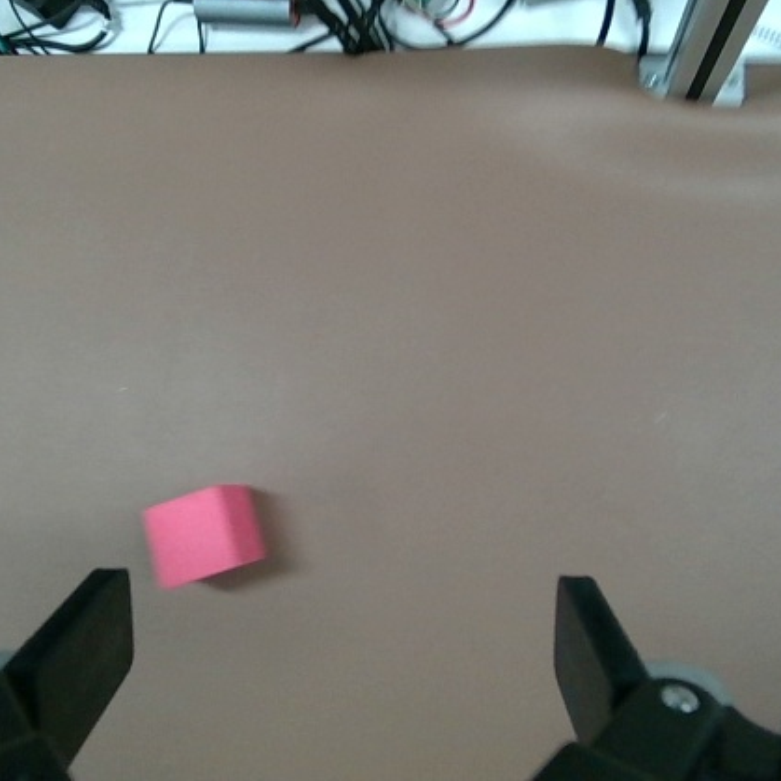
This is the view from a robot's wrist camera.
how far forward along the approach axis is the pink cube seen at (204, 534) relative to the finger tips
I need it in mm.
It's 340 mm.

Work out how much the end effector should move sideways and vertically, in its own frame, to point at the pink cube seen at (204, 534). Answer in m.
It's 0.122 m to the left and 0.105 m down.

